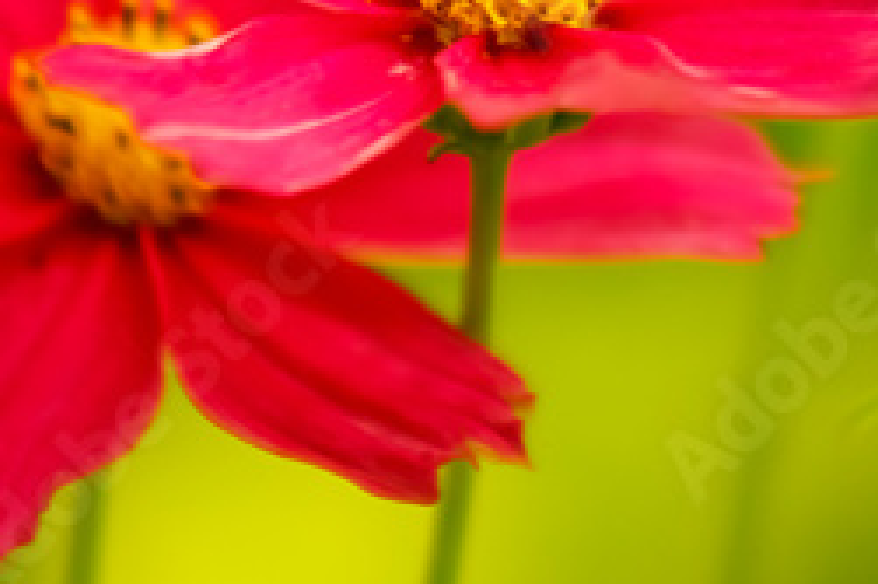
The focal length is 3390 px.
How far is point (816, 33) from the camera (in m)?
0.173
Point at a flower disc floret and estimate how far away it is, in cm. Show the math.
Pixel: (110, 127)
Edges: (85, 5), (127, 225)
Size in the image = √((127 − 85)² + (225 − 5)²) = 224 px
Actual size ≈ 1.3 cm
Distance from the camera = focal length × actual size ÷ size in the image = 3390 × 1.3 ÷ 224 = 19.7 cm
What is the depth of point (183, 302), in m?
0.185
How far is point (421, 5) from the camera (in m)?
0.182
